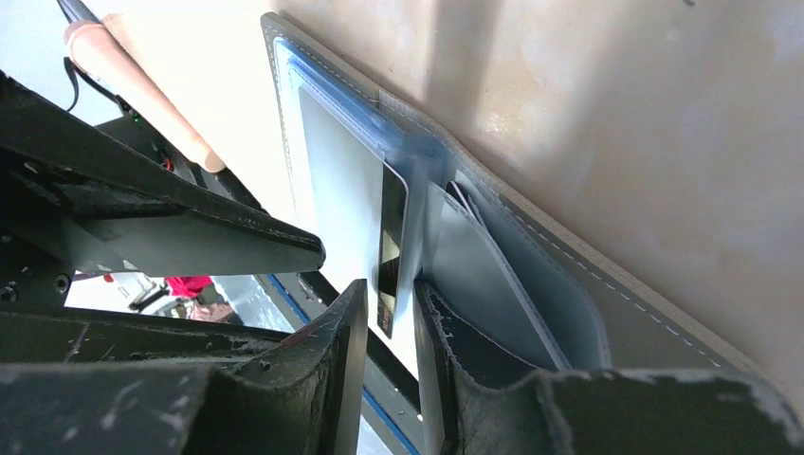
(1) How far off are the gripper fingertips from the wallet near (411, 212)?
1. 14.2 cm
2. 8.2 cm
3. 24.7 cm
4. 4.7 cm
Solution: 4
